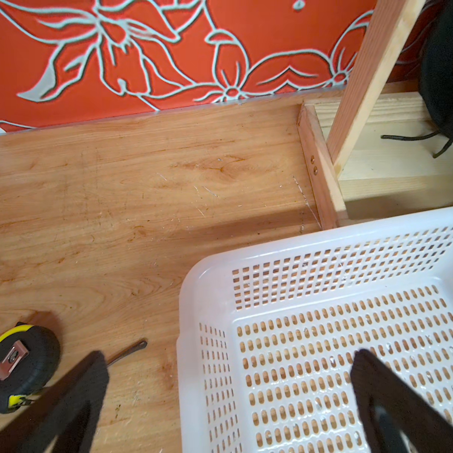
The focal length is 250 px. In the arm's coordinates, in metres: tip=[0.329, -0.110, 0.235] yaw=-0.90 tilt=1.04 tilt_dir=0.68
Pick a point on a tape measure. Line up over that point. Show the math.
Tape measure: at (14, 365)
Going straight down, the gripper lands at: (231, 382)
Gap right in the picture ≈ -0.225 m
Gap up in the picture ≈ 0.014 m
Picture right, in the arm's axes = (cos(yaw), sin(yaw)) = (cos(-0.90), sin(-0.90)) = (0.622, -0.783)
Picture up, in the arm's axes = (-sin(yaw), cos(yaw)) = (0.783, 0.622)
Move = gap right × picture right + gap up × picture up = -0.225 × (0.622, -0.783) + 0.014 × (0.783, 0.622) = (-0.129, 0.185) m
New position = tip + move = (0.329, -0.110) + (-0.129, 0.185) = (0.200, 0.075) m
Distance to move = √((-0.129)² + 0.185²) = 0.226 m
Lined up before the move (within 0.02 m)? 0.226 ≥ 0.02, so no
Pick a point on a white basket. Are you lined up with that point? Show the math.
White basket: at (452, 288)
Going straight down, the gripper lands at: (231, 382)
Gap right in the picture ≈ 0.268 m
Gap up in the picture ≈ 0.089 m
Picture right, in the arm's axes = (cos(yaw), sin(yaw)) = (cos(-0.90), sin(-0.90)) = (0.622, -0.783)
Picture up, in the arm's axes = (-sin(yaw), cos(yaw)) = (0.783, 0.622)
Move = gap right × picture right + gap up × picture up = 0.268 × (0.622, -0.783) + 0.089 × (0.783, 0.622) = (0.236, -0.154) m
New position = tip + move = (0.329, -0.110) + (0.236, -0.154) = (0.565, -0.264) m
Distance to move = √(0.236² + (-0.154)²) = 0.282 m
Lined up (within 0.02 m)? 0.282 ≥ 0.02, so no
